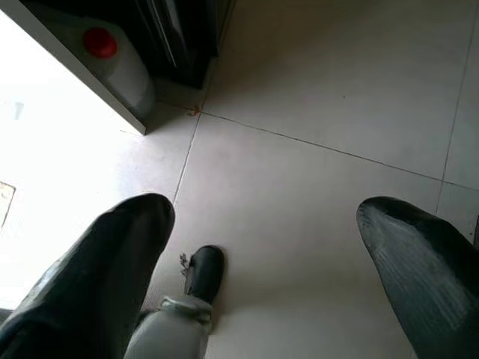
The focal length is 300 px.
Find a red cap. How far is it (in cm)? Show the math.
Pixel: (99, 41)
Endpoints: (100, 28), (100, 57)
Apparent size = 57 − 28 = 29 px
Actual size ≈ 4.6 cm
Distance from the camera = focal length × actual size ÷ apparent size = 300 × 4.6 ÷ 29 = 47.6 cm
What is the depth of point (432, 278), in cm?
6.5
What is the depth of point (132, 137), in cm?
69.6
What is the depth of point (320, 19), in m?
0.840
